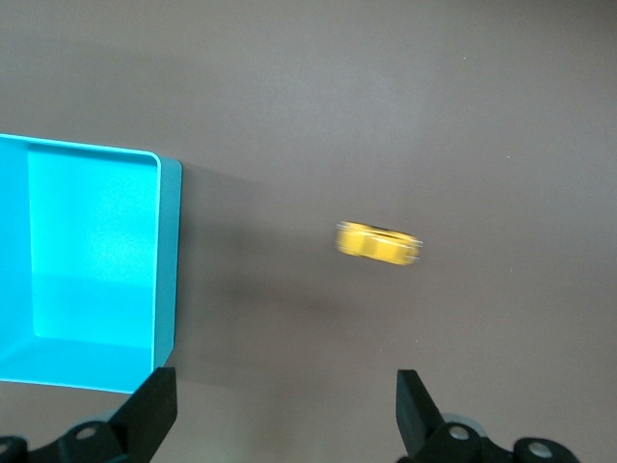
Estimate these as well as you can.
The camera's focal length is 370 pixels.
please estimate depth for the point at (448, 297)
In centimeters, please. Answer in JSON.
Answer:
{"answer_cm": 57.7}
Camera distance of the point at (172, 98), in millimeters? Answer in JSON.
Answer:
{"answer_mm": 521}
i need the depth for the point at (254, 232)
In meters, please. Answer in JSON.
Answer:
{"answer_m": 0.559}
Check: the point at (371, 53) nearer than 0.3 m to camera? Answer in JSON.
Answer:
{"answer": false}
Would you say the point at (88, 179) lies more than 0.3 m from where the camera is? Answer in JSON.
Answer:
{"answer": true}
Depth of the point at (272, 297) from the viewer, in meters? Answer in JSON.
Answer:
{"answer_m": 0.579}
